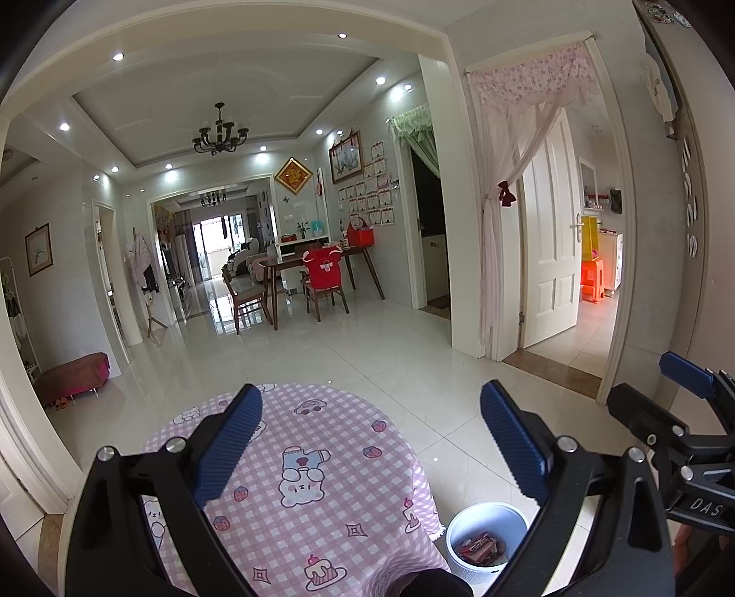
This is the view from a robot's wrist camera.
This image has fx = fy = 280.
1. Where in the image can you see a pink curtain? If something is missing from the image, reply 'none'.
<494, 168>
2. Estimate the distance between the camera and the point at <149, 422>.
~4.9 feet
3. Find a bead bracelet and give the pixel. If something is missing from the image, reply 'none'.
none
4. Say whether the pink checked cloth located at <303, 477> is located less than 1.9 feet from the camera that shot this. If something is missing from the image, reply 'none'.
yes
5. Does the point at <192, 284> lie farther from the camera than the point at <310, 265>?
yes
